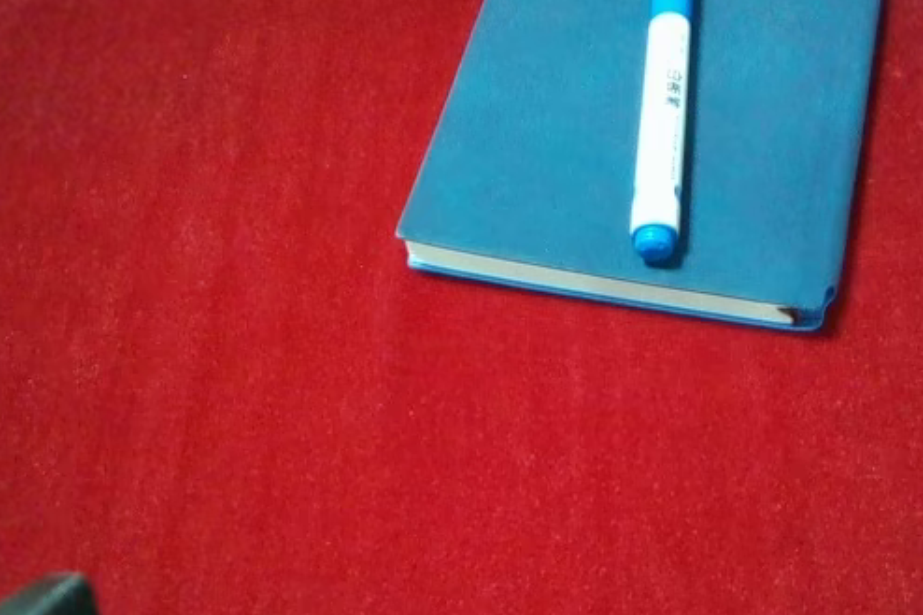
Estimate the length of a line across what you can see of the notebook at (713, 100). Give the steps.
True size: about 15.3 cm
Opposite edges: (463, 63), (862, 123)
Size in the image = sqrt((862 - 463)^2 + (123 - 63)^2) = 403 px
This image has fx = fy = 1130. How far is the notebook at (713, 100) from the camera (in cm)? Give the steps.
Distance = focal length * true size / size in the image = 1130 * 15.3 / 403 = 42.9 cm
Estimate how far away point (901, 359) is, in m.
0.385
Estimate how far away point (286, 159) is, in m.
0.457
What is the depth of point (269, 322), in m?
0.417
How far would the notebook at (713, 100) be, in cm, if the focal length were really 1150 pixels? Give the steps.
Distance = focal length * true size / size in the image = 1150 * 15.3 / 403 = 43.7 cm
